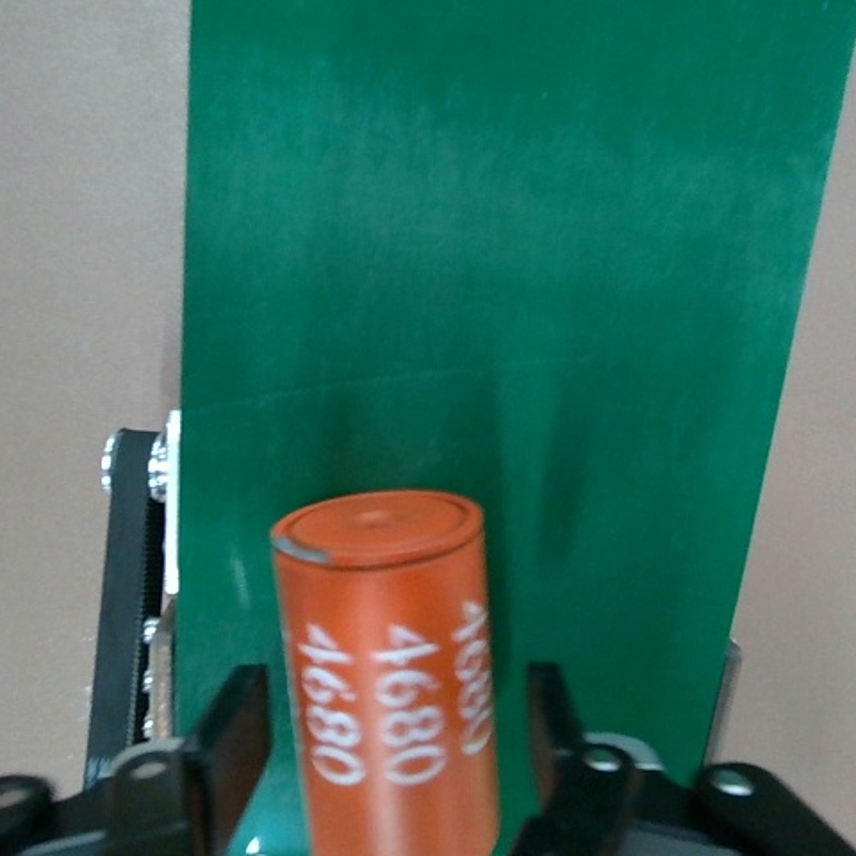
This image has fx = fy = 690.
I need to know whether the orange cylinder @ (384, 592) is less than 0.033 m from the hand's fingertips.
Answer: No.
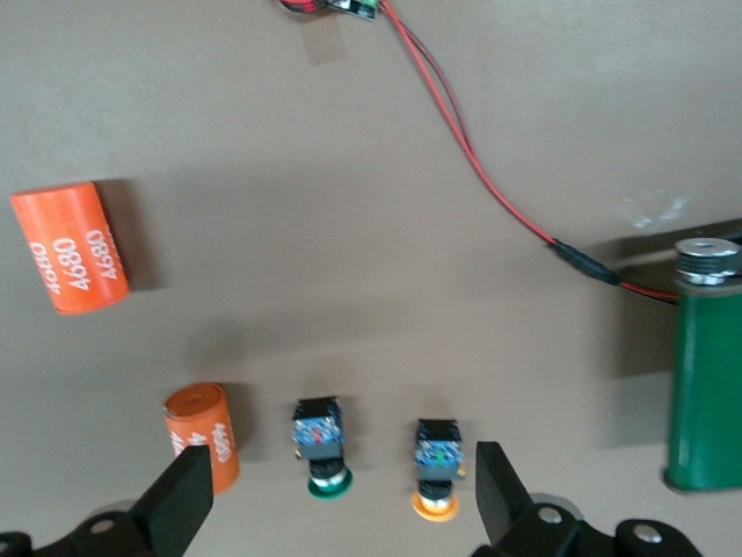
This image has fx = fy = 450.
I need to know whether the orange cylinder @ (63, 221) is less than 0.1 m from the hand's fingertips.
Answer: No.
